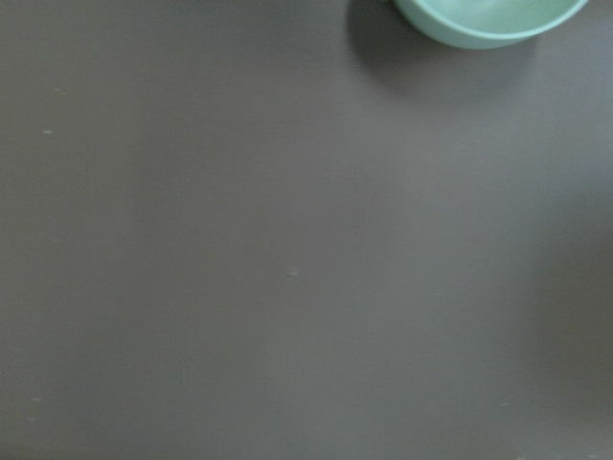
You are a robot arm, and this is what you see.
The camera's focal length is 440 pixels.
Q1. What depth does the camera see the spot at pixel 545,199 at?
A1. 0.321 m

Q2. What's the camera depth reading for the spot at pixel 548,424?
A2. 0.319 m

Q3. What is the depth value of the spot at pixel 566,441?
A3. 0.319 m

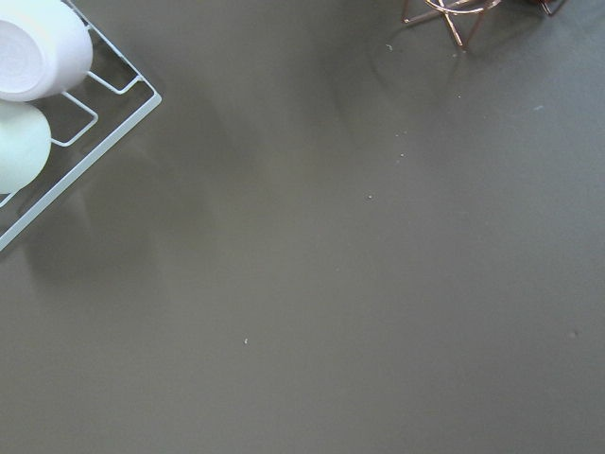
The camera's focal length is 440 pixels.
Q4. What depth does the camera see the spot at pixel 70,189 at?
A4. 0.420 m

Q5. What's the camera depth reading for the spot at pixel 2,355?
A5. 0.403 m

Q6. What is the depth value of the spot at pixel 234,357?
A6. 0.388 m

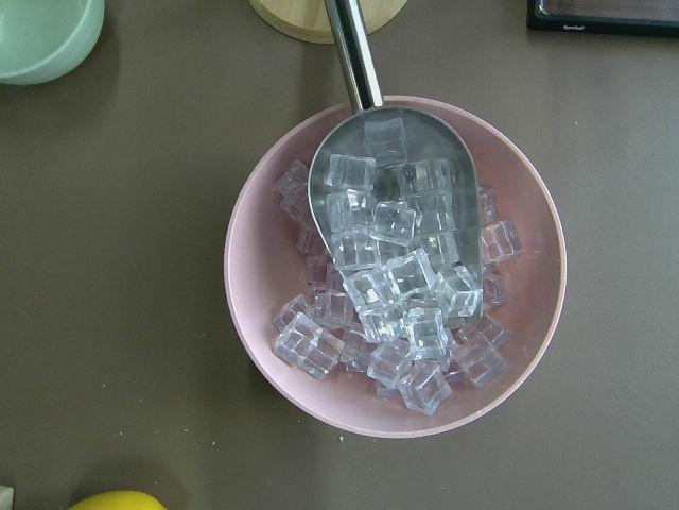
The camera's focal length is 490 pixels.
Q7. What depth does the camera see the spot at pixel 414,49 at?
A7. 0.398 m

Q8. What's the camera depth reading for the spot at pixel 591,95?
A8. 0.392 m

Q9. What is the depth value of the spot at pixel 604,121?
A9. 0.390 m

